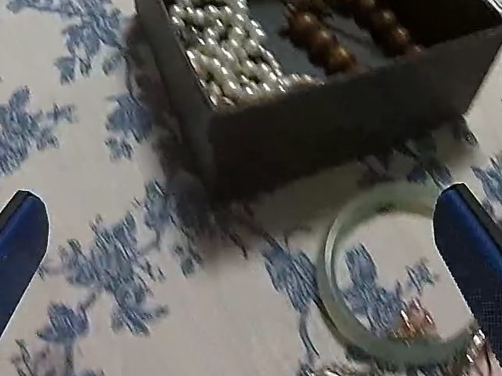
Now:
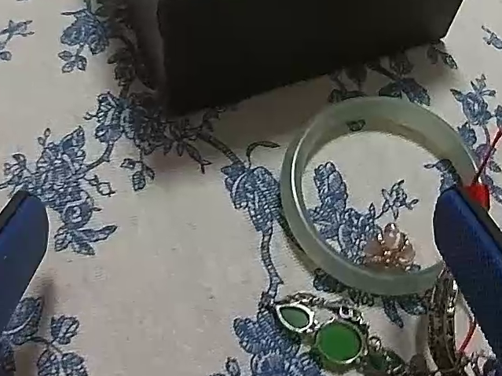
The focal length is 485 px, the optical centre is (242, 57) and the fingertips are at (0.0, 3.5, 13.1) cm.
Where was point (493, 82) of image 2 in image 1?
out of view
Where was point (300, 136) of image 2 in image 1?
[334, 221]
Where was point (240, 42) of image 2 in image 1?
[280, 143]
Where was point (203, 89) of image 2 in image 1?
[244, 178]
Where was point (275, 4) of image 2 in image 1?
[313, 110]
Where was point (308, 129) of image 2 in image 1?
[341, 215]
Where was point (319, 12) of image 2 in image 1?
[352, 112]
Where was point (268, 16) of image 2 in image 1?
[305, 115]
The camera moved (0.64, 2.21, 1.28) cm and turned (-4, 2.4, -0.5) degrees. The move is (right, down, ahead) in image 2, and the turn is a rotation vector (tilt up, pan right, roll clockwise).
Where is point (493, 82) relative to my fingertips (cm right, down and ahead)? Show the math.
Match in image 1: out of view, so can't triangulate
Depth by eye ≈ 19.0 cm
Right of the camera ≈ 10.9 cm
Down from the camera ≈ 1.1 cm
Offset = (right, down, depth) - fingertips = (10.9, 1.1, 19.0) - (0.0, 3.5, 13.1) = (10.9, -2.4, 5.9) cm
Between the fingers? no
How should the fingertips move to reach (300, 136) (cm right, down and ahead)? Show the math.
Match in image 1: (334, 221)
Lens distortion: too large to triangulate
Depth by eye ≈ 15.6 cm
Right of the camera = (x - centre x) · depth / focal length = (300 - 242) · 15.6 / 485 = 1.9 cm
Down from the camera = (y - centre y) · depth / focal length = (136 - 57) · 15.6 / 485 = 2.5 cm
Offset = (right, down, depth) - fingertips = (1.9, 2.5, 15.6) - (0.0, 3.5, 13.1) = (1.9, -1.0, 2.5) cm
Between the fingers? no
